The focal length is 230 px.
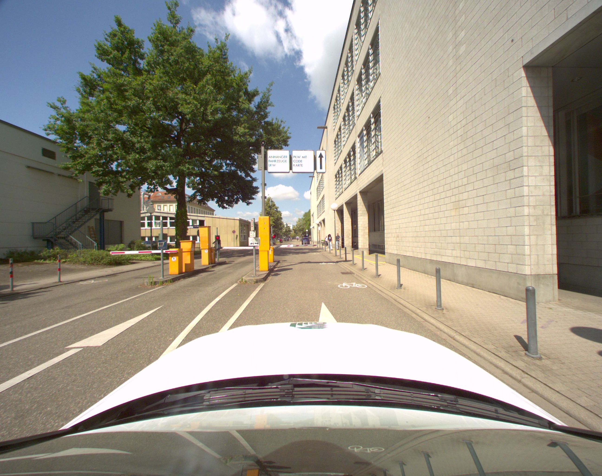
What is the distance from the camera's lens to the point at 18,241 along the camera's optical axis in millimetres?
14151

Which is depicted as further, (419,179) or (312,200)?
(312,200)

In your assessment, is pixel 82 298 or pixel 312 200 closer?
pixel 82 298

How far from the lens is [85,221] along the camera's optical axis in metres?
18.5

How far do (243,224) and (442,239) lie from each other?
38.6m

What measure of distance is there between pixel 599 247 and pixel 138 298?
38.0ft

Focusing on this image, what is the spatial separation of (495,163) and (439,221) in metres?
2.47

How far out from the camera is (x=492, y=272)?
5416 millimetres

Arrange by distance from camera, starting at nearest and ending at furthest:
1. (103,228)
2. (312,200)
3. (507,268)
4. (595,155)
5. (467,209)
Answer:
1. (507,268)
2. (467,209)
3. (595,155)
4. (103,228)
5. (312,200)

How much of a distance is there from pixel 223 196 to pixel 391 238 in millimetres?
19809

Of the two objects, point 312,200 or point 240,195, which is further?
point 312,200

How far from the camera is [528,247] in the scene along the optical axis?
15.3 feet

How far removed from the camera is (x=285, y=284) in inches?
286

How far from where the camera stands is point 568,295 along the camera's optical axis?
16.2 feet

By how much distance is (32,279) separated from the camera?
9.11 m

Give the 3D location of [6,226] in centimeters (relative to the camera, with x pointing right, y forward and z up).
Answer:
(-1802, 1358, 61)

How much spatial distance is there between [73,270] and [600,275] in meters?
19.4

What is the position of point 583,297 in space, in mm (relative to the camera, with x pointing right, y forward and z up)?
(5875, 4750, -1270)

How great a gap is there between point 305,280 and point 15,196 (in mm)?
19516

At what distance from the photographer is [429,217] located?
7946 mm

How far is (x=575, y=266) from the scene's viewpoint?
19.4 ft

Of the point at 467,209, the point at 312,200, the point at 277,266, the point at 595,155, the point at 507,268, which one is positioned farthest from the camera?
the point at 312,200

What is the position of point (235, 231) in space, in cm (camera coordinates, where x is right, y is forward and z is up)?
(-1158, 3720, 86)
